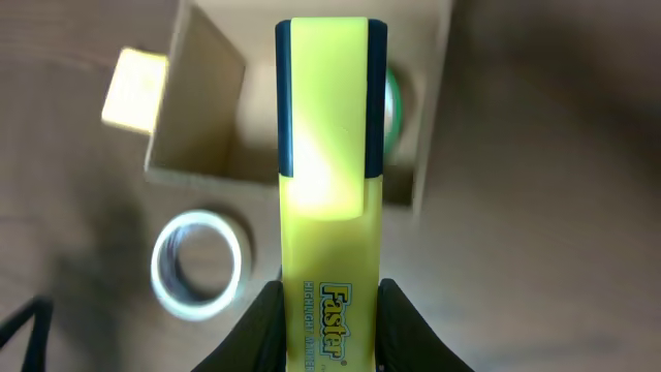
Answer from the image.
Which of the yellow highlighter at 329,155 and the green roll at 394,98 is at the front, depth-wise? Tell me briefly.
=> Closer: the yellow highlighter
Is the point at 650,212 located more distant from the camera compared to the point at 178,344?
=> No.
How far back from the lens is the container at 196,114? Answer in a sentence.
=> It's roughly 10.9 inches from the lens.
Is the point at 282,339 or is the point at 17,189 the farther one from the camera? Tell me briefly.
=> The point at 17,189, I'd say.
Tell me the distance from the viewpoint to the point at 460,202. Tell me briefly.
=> Depth: 11.2 inches.
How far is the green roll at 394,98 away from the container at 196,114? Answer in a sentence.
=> That's roughly 6.5 inches.
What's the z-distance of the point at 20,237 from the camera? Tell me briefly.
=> Looks like 14.8 inches.
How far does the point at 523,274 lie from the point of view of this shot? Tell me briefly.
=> About 10.5 inches.
